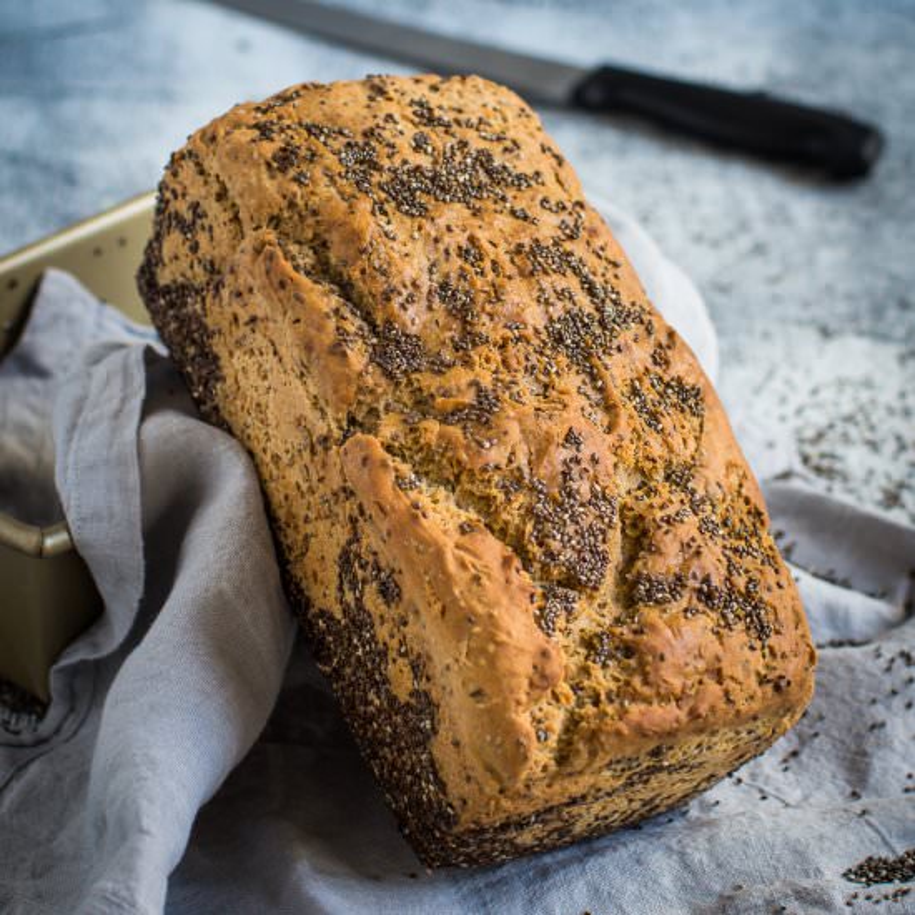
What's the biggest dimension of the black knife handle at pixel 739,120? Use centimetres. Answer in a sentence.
Measured along its longest side, the black knife handle at pixel 739,120 is about 12.6cm.

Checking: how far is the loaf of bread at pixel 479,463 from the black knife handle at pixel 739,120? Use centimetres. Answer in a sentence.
Between the loaf of bread at pixel 479,463 and the black knife handle at pixel 739,120, the distance is 39.7cm.

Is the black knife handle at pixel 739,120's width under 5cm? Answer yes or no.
Yes

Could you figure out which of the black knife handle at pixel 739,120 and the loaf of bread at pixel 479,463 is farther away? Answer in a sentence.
Depth comparison of the black knife handle at pixel 739,120 and the loaf of bread at pixel 479,463: the farther is the black knife handle.

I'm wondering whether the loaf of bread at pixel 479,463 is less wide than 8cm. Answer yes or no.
No

